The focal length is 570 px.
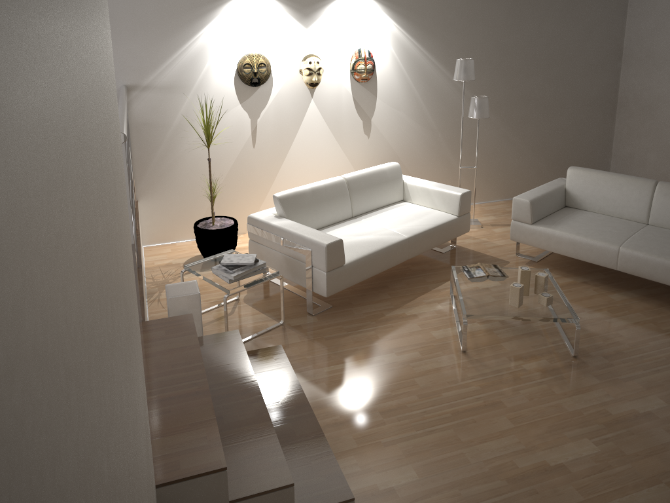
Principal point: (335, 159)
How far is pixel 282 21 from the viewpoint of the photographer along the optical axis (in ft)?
17.4

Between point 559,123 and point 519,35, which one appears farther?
point 559,123

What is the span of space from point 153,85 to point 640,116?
5.31 metres

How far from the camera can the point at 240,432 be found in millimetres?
2478

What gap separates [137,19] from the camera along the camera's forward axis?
16.0 feet

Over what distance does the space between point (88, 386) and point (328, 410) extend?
9.58 feet

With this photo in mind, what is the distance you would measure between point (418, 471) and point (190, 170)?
345 centimetres

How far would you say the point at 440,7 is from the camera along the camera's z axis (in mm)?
5799

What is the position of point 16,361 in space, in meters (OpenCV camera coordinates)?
(-0.11, 0.07, 0.20)

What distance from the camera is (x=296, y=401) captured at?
2909 mm

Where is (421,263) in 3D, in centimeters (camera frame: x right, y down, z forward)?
(74, 89, 491)

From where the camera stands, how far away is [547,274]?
3783mm

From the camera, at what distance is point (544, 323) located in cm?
392

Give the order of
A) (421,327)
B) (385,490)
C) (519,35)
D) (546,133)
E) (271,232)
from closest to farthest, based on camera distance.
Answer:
(385,490) < (421,327) < (271,232) < (519,35) < (546,133)

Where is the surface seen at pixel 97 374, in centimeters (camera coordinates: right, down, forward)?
(-19, 17, 46)

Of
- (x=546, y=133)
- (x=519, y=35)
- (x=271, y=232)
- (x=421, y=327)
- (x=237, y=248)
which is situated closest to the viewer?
(x=421, y=327)

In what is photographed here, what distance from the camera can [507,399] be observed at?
10.3 feet

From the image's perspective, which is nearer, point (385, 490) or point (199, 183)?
point (385, 490)

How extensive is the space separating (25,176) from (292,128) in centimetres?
532

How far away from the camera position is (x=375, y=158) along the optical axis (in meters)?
5.93

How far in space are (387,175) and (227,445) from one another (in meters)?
3.13

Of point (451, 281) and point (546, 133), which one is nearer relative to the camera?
point (451, 281)

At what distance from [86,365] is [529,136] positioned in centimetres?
658
